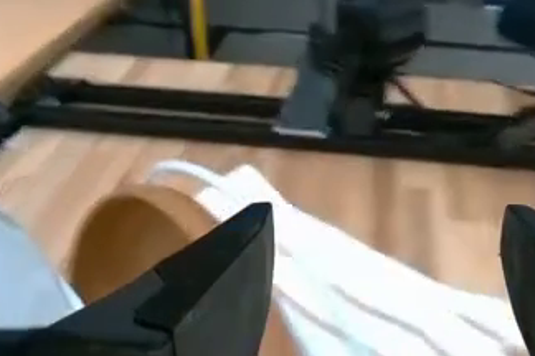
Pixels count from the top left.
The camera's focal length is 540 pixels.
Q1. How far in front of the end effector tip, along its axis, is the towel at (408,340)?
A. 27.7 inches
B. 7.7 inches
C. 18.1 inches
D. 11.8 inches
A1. B

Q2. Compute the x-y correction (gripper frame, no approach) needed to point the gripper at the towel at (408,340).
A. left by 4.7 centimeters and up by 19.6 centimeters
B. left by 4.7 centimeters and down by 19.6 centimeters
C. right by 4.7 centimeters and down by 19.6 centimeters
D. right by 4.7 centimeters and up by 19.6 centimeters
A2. C

